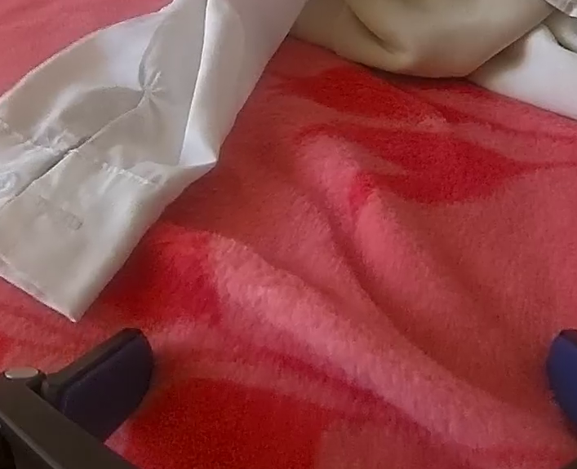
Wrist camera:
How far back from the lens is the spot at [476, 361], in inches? 5.1 inches.
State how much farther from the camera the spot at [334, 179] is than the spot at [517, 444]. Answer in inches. 2.7 inches.
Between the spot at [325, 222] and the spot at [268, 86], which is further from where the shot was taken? The spot at [268, 86].
